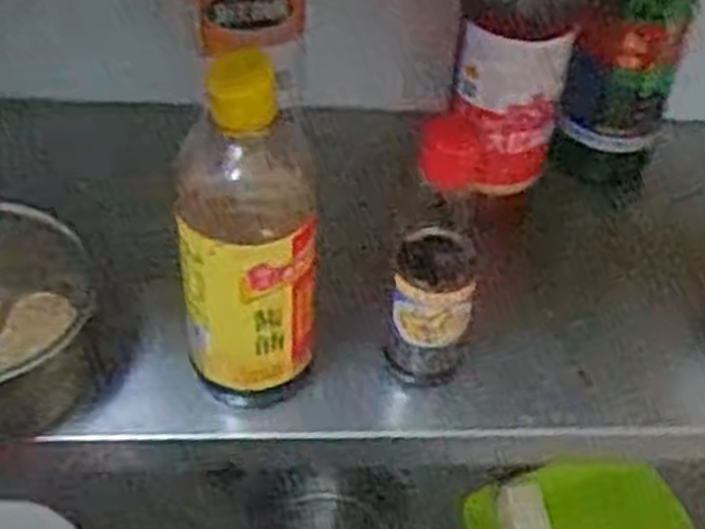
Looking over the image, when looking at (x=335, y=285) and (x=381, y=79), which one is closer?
(x=381, y=79)

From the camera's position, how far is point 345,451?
0.609m

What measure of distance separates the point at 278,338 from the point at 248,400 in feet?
0.196

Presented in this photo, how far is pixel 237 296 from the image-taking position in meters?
0.518

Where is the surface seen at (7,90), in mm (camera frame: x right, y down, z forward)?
(-242, -122, 766)

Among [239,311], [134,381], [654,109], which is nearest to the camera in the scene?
[239,311]

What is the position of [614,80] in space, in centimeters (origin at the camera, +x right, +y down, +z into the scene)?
(17.2, -12.0, 68.2)

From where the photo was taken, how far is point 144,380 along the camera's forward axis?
0.582 meters

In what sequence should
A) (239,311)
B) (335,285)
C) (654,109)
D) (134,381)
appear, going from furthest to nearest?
(335,285), (654,109), (134,381), (239,311)

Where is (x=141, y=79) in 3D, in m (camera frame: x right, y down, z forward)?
(-0.144, -0.126, 0.737)

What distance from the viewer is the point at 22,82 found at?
2.478 ft

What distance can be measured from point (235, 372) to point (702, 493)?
0.604 m

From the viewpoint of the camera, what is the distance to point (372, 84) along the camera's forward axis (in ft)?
2.455

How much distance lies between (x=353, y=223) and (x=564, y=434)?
11.12 inches

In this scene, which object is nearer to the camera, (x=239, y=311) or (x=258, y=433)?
(x=239, y=311)

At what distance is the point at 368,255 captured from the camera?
82.9 centimetres

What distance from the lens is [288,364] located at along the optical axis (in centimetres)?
56.8

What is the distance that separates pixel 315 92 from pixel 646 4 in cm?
25.0

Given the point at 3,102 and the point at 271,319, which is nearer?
the point at 271,319

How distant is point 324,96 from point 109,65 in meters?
0.149

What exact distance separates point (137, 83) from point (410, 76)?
0.188m

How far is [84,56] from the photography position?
2.365 feet

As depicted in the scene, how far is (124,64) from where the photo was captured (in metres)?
0.721
